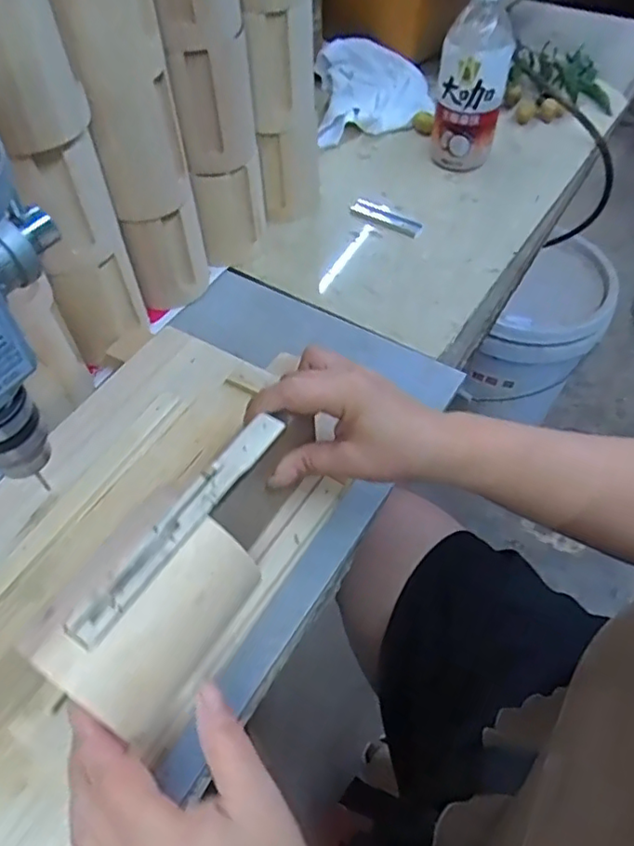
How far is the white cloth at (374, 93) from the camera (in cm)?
73.7
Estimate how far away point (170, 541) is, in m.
0.302
